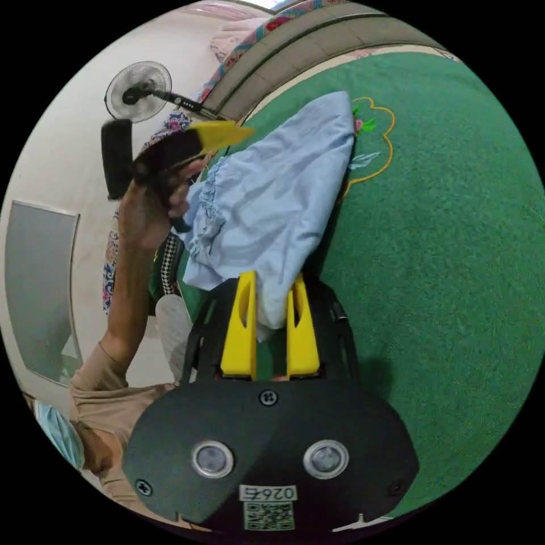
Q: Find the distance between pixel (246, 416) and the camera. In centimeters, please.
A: around 3.9 cm
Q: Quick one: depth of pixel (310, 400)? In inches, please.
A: around 1.7 in
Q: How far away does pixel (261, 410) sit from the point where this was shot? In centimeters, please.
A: around 4.1 cm
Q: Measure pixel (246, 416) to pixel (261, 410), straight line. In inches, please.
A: around 0.2 in
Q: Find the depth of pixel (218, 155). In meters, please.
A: around 0.762 m
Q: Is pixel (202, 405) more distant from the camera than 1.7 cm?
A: yes
